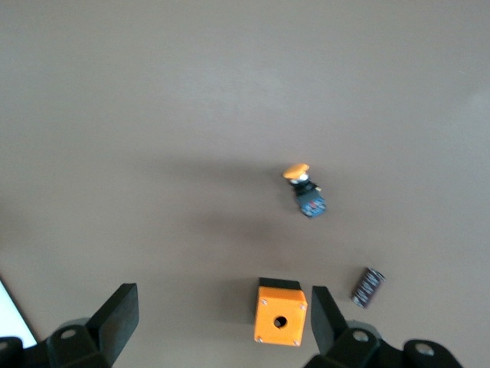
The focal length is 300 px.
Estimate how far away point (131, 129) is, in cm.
46.0
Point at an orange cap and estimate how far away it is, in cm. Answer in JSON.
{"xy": [295, 172], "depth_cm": 44.3}
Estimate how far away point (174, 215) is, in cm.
48.8
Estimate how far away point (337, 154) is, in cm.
46.5
